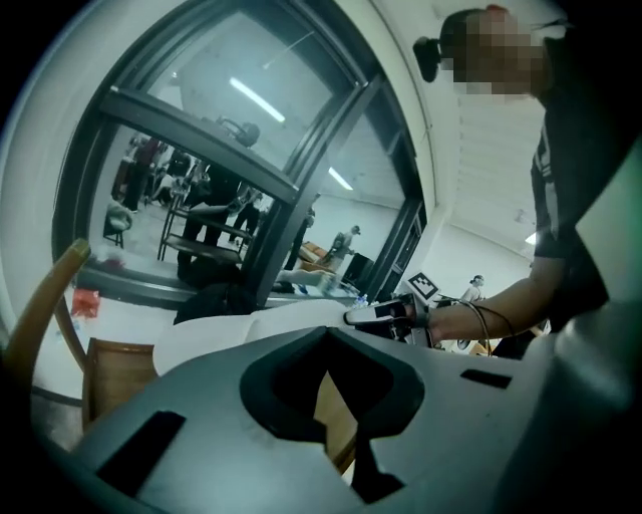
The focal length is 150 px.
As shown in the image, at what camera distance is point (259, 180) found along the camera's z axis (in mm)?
544

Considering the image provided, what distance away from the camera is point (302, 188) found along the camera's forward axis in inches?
25.87

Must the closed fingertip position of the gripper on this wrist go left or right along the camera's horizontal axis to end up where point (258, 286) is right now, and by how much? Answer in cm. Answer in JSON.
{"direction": "left", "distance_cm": 32.5}

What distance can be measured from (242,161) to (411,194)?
2.220 m

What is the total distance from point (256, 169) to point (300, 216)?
0.922ft

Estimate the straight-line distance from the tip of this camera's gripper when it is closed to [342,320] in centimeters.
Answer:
15.9

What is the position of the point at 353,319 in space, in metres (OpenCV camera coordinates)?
(0.053, 0.113, 0.249)

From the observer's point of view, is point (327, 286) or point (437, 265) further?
point (437, 265)

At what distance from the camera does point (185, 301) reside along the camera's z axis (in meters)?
0.484

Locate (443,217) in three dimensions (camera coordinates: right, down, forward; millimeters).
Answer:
(2332, -728, 2435)

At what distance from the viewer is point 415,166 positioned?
1.366m

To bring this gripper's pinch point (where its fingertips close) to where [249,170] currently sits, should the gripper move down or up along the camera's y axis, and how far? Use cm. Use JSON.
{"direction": "up", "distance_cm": 37.8}

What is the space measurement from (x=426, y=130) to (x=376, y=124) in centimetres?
65.8

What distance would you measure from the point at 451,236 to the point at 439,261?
662 millimetres

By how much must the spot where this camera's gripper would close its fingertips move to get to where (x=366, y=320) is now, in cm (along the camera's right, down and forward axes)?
(6.7, 6.0, 13.4)

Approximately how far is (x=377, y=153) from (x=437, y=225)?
6.597 feet

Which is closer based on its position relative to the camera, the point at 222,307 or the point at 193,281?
the point at 222,307

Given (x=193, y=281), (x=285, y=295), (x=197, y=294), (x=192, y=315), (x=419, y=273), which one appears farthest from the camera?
(x=285, y=295)

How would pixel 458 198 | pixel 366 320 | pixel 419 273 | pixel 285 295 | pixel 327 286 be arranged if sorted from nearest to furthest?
pixel 366 320, pixel 419 273, pixel 285 295, pixel 327 286, pixel 458 198

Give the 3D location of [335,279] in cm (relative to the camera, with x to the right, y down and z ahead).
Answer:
(14.4, 28.9, 175.0)

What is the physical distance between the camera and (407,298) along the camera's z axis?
253 millimetres

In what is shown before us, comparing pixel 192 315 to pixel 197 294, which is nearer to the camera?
pixel 192 315

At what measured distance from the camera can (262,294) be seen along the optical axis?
72.2 cm

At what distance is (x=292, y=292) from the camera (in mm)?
1246

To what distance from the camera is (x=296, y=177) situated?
2.127 ft

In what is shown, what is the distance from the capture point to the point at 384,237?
2.130 m

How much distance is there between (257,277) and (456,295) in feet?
12.111
